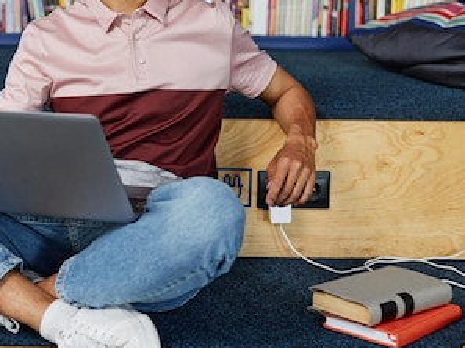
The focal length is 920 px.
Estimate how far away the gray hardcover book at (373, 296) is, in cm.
142.4
